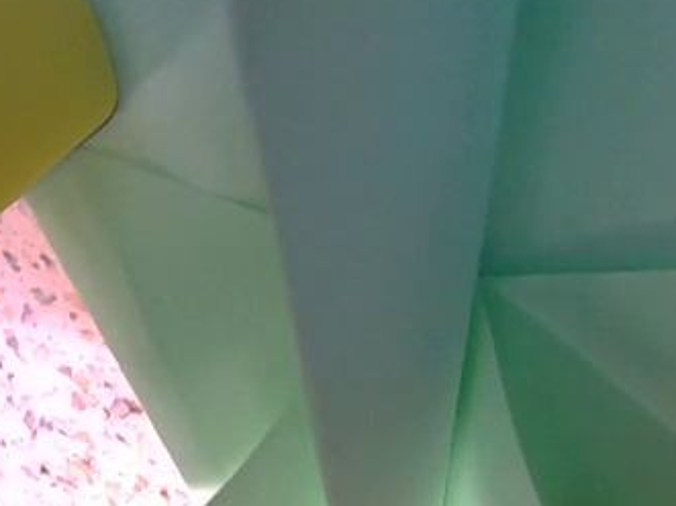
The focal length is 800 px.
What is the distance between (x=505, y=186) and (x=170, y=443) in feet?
0.208

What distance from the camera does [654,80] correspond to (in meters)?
0.085

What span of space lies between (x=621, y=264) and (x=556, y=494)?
3.1cm

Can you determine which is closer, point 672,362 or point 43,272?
point 672,362

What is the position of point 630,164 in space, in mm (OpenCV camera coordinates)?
(32, -10, 88)

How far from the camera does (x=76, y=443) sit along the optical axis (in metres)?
0.131

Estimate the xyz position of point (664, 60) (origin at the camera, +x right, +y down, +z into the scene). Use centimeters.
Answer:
(3.4, -2.0, 8.4)

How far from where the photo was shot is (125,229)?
4.15 inches

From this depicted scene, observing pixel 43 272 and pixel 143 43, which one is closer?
pixel 143 43

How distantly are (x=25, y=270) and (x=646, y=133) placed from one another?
91 mm

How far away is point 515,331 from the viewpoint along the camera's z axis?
0.097 m

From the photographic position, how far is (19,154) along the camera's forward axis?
76 mm

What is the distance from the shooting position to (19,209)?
0.119 metres

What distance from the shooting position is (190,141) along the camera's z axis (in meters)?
0.098

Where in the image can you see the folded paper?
(401, 166)

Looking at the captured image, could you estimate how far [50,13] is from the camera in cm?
8.2

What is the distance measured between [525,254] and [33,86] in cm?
5.7

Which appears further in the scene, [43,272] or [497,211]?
[43,272]
